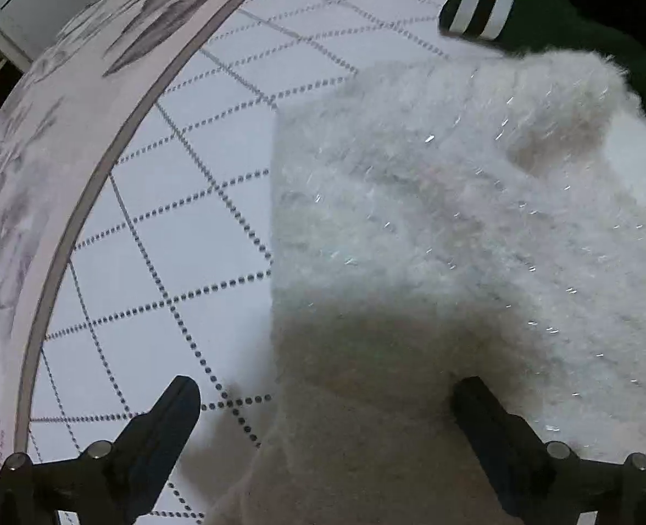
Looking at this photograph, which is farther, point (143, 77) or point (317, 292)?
point (143, 77)

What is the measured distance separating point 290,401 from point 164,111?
214 mm

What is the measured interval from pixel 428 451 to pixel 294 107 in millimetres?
181

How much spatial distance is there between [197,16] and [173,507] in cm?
40.6

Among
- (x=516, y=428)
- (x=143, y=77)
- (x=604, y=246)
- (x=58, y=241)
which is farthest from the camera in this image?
(x=143, y=77)

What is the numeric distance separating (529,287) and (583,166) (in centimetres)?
7.9

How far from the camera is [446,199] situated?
0.428 ft

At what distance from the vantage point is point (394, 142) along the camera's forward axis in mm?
146

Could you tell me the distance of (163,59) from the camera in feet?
0.796

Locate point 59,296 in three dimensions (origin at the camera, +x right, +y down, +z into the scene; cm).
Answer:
(-17.9, 1.9, 17.6)

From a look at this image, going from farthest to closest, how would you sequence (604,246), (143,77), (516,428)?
(143,77) → (604,246) → (516,428)

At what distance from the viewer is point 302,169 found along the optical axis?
0.155 meters

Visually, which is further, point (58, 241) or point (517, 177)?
point (58, 241)

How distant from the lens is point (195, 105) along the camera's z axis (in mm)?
202

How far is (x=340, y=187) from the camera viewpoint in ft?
0.477

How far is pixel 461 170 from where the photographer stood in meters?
0.133

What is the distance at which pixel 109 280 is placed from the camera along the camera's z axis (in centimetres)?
16.8

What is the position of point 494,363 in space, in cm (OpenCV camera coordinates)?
(6.3, 3.6, 10.8)

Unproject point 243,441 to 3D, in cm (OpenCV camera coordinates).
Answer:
(-3.4, 7.5, 12.4)

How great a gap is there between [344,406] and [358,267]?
0.175 ft

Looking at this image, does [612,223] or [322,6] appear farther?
[322,6]

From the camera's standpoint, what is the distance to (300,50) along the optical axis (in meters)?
0.200

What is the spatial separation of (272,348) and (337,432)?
4.4cm
